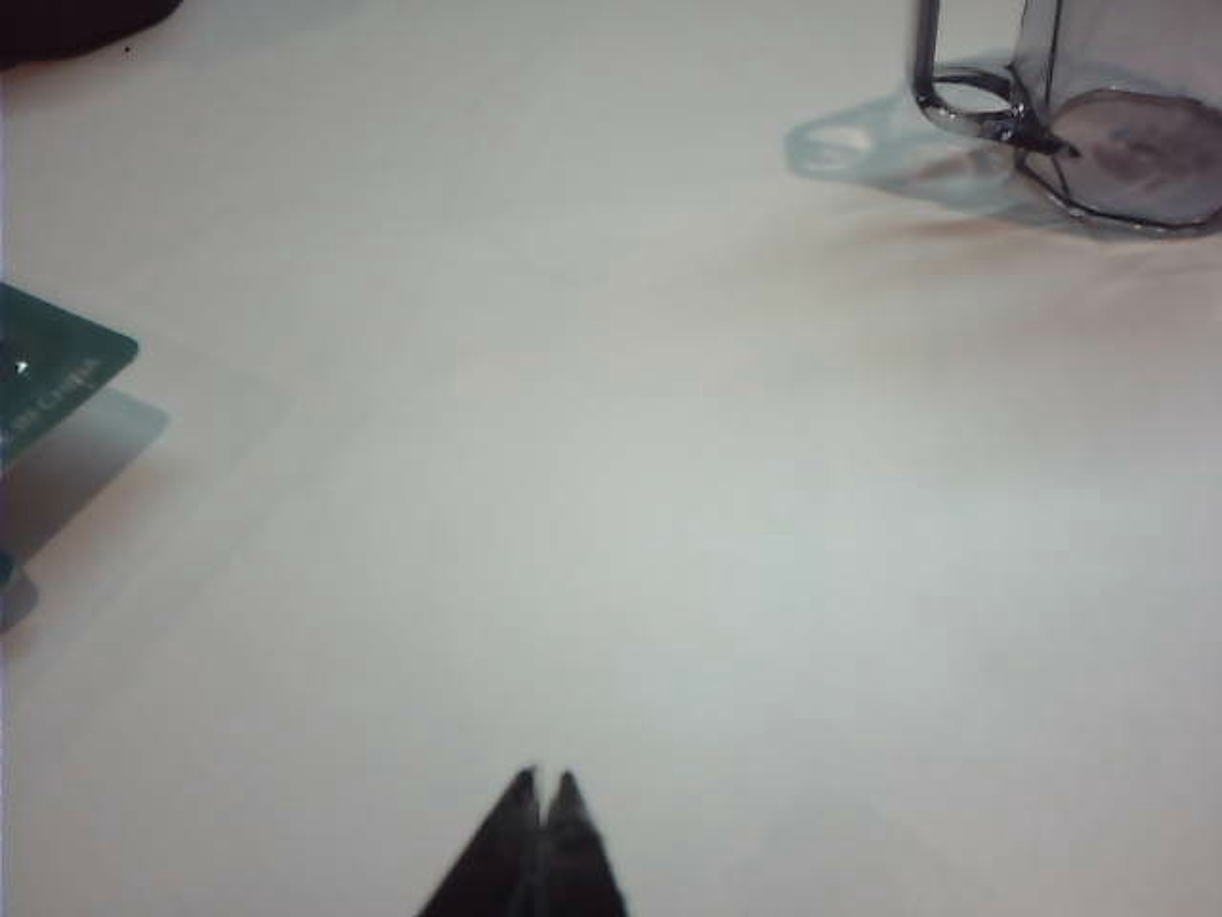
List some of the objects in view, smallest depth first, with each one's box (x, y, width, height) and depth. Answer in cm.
1. black plastic object: [0, 283, 137, 185]; 17.7 cm
2. clear glass mug: [911, 0, 311, 229]; 20.5 cm

